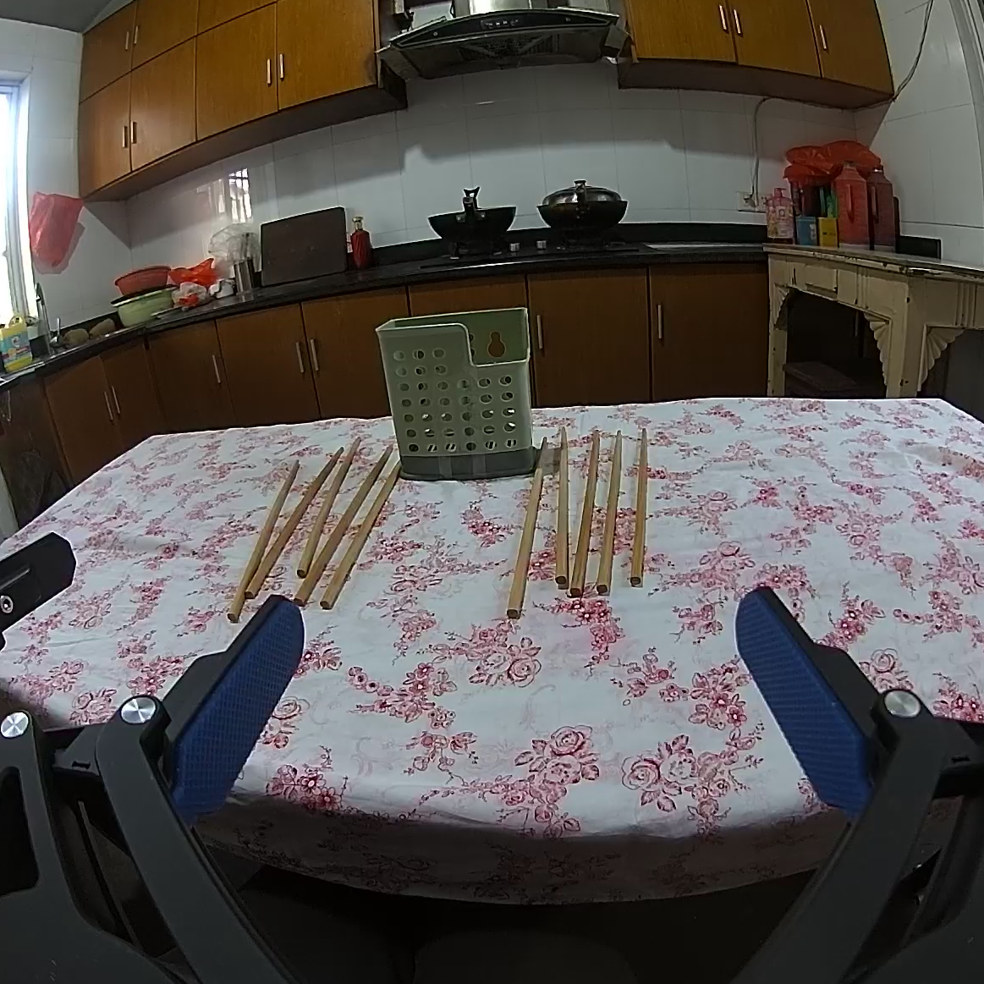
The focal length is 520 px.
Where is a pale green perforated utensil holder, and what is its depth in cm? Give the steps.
Location: (459, 383)
Edge pixels: (390, 402), (529, 390)
Span in pixels = √((529 − 390)² + (402 − 390)²) = 140 px
Real span ≈ 12.7 cm
Depth = focal length × real span ÷ span in pixels = 520 × 12.7 ÷ 140 = 47.2 cm
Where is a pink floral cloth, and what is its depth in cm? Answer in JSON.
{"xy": [595, 746], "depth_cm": 21.1}
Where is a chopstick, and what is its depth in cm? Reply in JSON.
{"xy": [374, 513], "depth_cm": 42.7}
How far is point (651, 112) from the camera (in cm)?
180.4
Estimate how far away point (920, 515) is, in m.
0.34
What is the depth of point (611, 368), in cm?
166.3
